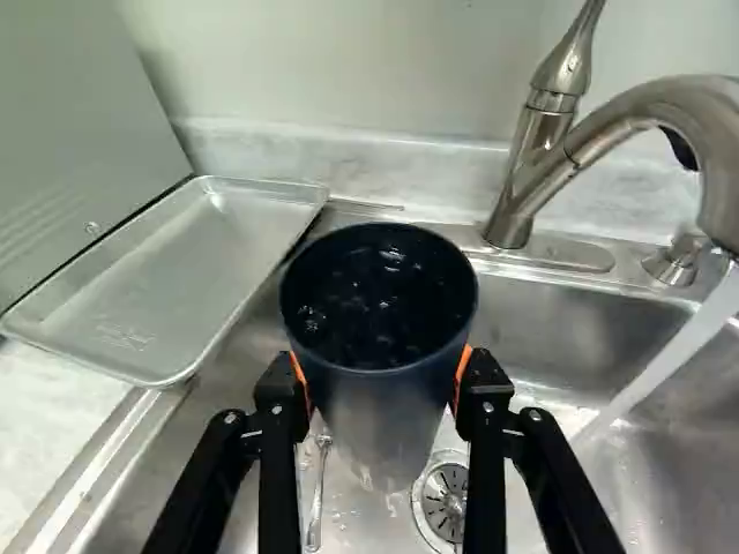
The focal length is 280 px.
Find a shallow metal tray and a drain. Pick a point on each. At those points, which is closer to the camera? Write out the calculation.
Shallow metal tray: at (161, 290), depth ≈ 28.8 cm
Drain: at (446, 502), depth ≈ 34.9 cm
Compare the depths: 28.8 < 34.9
Closer to the camera: shallow metal tray
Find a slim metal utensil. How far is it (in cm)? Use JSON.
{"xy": [319, 491], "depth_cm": 34.4}
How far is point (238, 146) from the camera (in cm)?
42.9
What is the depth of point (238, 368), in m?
0.245
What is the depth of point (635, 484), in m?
0.318
